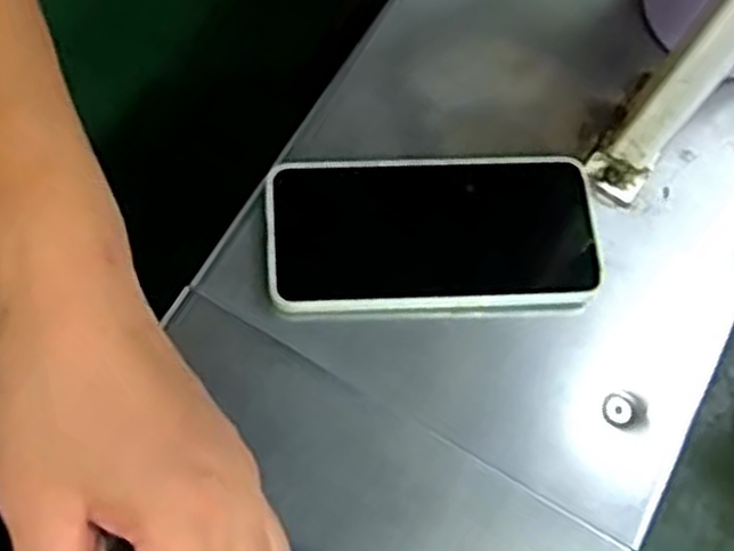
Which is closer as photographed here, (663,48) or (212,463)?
(212,463)

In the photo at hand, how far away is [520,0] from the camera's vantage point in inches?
20.50

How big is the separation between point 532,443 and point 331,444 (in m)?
0.094

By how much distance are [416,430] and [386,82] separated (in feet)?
0.612

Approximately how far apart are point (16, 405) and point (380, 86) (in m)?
0.300

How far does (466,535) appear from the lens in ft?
1.329

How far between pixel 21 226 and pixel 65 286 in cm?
2.1

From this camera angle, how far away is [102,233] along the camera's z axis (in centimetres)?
25.6

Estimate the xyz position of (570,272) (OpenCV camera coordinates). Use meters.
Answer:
(0.098, -0.002, 0.443)

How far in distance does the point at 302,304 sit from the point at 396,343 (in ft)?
0.160

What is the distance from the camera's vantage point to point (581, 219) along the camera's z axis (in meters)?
0.455

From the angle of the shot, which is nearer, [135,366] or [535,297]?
[135,366]

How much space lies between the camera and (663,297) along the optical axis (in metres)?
0.461

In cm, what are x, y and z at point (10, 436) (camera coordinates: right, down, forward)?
(-9.3, 4.2, 23.4)

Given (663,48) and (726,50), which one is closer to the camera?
(726,50)

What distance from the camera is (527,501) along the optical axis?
41.3 centimetres

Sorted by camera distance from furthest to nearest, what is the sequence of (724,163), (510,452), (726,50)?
(724,163), (510,452), (726,50)

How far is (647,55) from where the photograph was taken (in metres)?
0.507

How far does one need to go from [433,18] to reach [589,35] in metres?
0.089

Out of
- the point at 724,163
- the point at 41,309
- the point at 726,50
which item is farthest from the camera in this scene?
the point at 724,163

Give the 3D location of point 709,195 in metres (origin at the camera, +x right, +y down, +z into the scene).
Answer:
(0.180, -0.042, 0.484)

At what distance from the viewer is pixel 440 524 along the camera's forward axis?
40.6 cm

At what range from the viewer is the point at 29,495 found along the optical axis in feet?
0.770
